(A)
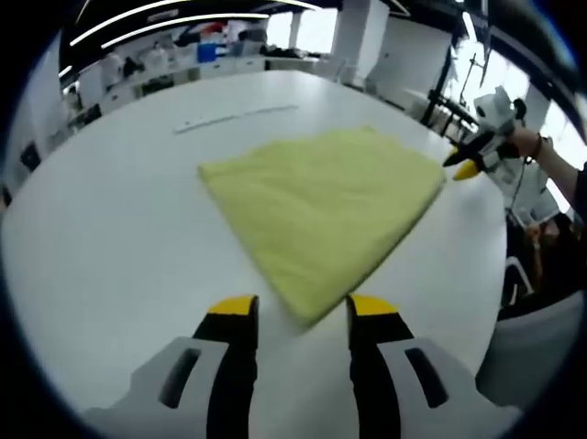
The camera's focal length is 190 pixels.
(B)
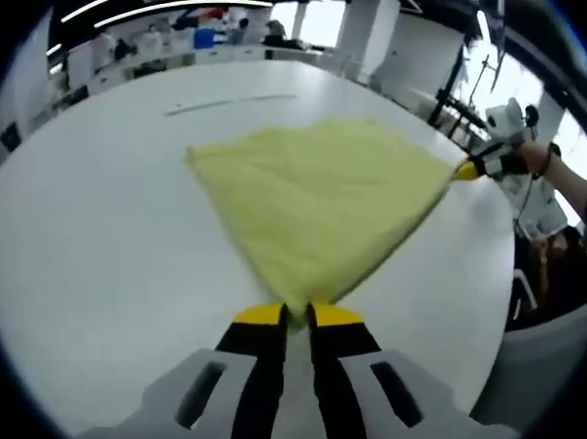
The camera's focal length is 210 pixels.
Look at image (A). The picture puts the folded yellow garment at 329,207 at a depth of 0.209m.
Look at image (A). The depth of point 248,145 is 0.274m.
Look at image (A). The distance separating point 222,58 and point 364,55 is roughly 2.974m.
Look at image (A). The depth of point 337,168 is 0.258m.
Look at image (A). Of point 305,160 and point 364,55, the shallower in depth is point 305,160.
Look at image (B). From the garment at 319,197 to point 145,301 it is 0.171m.
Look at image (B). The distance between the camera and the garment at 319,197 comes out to 0.192m.
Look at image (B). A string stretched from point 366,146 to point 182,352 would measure 0.323m.
